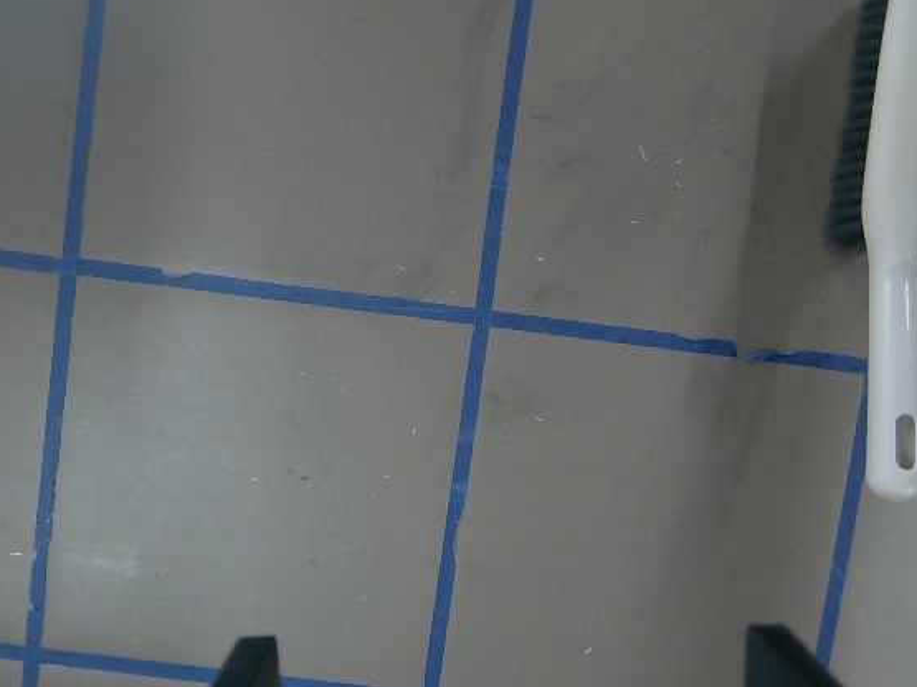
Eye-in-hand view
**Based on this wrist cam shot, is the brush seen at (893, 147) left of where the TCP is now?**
no

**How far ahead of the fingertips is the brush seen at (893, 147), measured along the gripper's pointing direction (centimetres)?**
25.5 centimetres along the approach axis.

